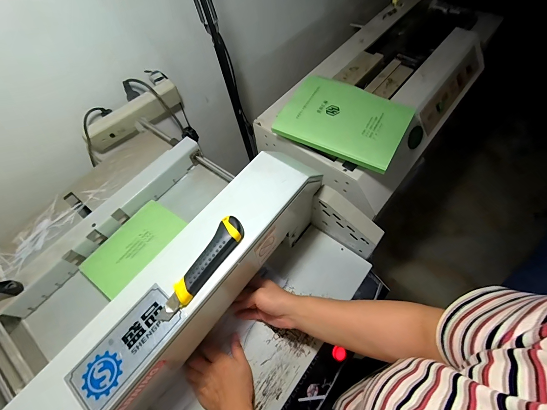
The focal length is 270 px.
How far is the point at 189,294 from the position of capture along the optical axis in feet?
1.154

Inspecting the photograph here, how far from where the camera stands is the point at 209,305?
0.472 m

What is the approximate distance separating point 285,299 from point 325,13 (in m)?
1.323

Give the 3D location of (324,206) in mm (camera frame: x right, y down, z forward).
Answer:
(99, 3, 522)

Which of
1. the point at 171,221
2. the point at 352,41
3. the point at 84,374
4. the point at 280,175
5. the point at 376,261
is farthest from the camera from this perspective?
the point at 376,261

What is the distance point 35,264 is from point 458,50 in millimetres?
1284

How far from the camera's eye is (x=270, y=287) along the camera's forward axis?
0.467 meters

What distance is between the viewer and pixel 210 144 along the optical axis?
118.4 cm

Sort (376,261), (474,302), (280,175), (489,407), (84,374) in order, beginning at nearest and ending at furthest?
(489,407), (474,302), (84,374), (280,175), (376,261)

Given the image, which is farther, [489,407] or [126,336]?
[126,336]

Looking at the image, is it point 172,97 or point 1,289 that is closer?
point 1,289

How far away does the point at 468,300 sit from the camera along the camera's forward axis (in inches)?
11.86

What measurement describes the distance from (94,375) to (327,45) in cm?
147.8

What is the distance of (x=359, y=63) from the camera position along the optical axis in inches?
35.22

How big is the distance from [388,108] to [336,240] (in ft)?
1.201

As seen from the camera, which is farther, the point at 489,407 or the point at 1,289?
the point at 1,289

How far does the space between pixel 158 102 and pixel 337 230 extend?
25.00 inches

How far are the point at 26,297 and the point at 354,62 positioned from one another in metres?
1.069

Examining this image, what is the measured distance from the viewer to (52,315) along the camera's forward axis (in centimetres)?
56.9

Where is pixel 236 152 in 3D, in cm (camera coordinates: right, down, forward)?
(-16.7, -23.8, 121.2)

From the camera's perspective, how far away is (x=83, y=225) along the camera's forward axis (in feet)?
1.877

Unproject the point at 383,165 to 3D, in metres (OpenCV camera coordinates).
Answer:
(0.242, -0.088, 0.594)

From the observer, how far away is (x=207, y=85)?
3.311 feet
